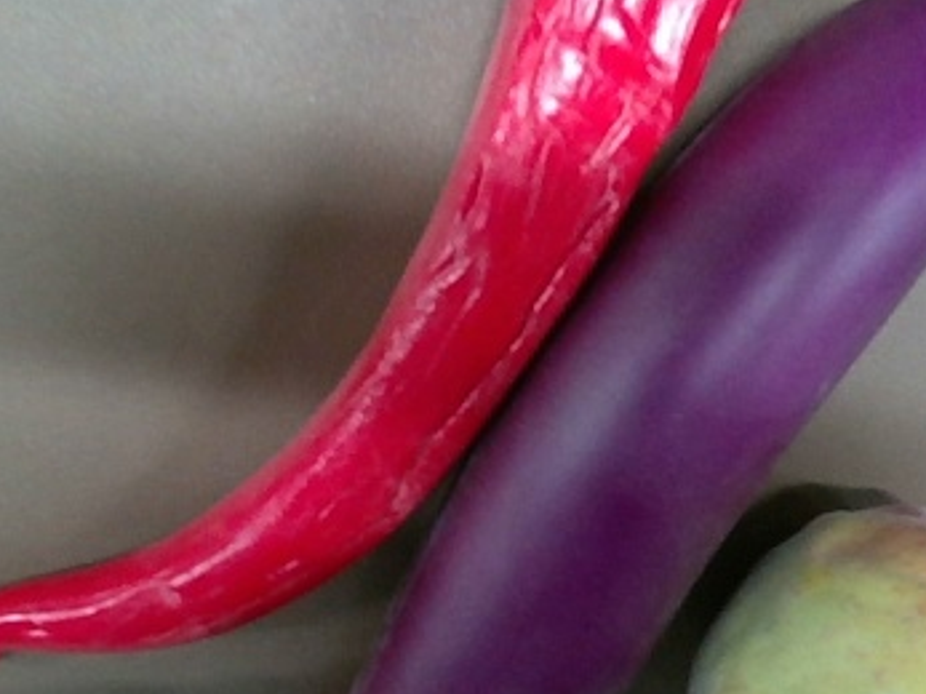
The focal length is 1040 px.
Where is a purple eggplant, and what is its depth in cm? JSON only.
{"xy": [785, 236], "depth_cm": 13.1}
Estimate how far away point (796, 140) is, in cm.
13.2
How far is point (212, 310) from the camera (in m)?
0.154
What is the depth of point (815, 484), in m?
0.186
